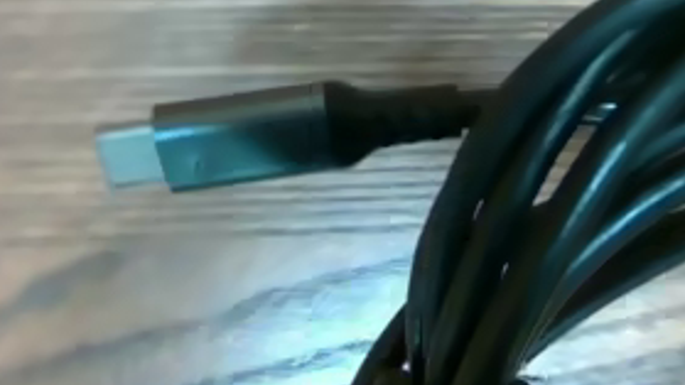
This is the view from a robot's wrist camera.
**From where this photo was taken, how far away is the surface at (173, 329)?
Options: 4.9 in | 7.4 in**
7.4 in

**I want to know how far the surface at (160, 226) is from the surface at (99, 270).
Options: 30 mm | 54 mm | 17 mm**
17 mm

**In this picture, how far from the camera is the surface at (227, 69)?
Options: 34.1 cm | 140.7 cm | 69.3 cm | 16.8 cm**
16.8 cm

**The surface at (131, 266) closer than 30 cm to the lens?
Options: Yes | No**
Yes

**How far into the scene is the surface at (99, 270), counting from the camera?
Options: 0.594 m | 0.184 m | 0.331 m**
0.184 m

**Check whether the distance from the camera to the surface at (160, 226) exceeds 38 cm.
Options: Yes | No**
No

